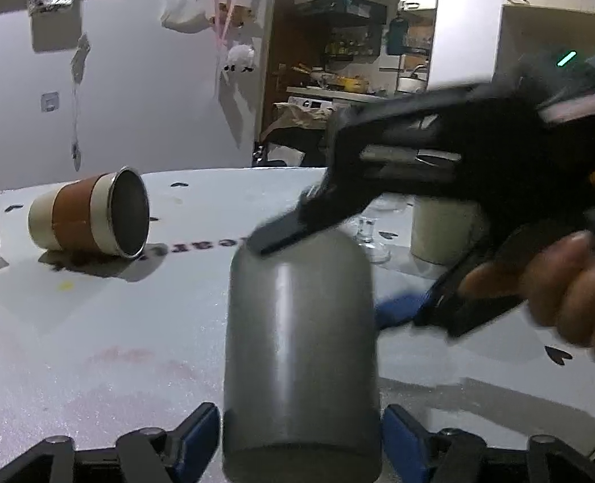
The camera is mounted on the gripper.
> i need the depth for the spot at [207, 203]
[A] 1.04 m
[B] 0.55 m
[B] 0.55 m
> Where along the depth axis is the spot at [259, 401], counting from the camera?
[A] 0.12 m
[B] 0.06 m
[A] 0.12 m
> Camera-to-spot at [41, 193] range?
[A] 1.08 m
[B] 0.56 m
[C] 3.94 m
[D] 2.06 m
[B] 0.56 m
> Tell me how far into the scene the spot at [341, 131] sits, measured from the camera.
[A] 0.26 m
[B] 0.14 m
[B] 0.14 m
> Between the spot at [311, 478] and the spot at [257, 257], what's closest to the camera?
[A] the spot at [257, 257]
[B] the spot at [311, 478]
[B] the spot at [311, 478]
> From the camera's point of view, is the spot at [30, 308] more than 0.5 m away?
[A] No
[B] Yes
[A] No
